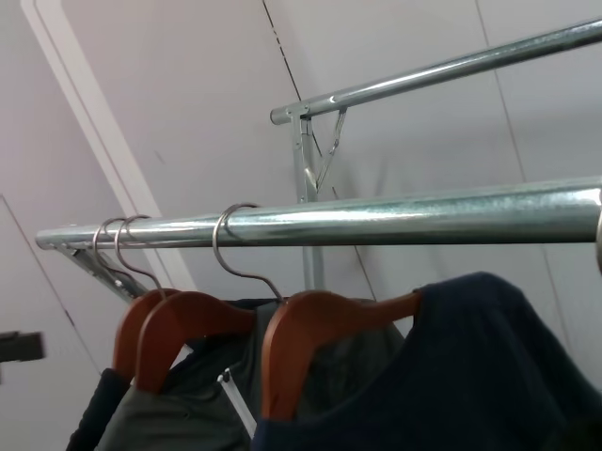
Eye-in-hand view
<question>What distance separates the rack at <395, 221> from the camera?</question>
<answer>I'd say 28.9 centimeters.</answer>
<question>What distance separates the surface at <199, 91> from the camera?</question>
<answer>I'd say 100.5 centimeters.</answer>
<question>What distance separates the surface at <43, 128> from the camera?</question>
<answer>I'd say 107.2 centimeters.</answer>
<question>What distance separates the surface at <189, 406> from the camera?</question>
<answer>I'd say 52.8 centimeters.</answer>
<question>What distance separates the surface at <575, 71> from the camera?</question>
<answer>I'd say 85.5 centimeters.</answer>
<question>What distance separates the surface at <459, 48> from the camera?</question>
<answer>I'd say 92.1 centimeters.</answer>
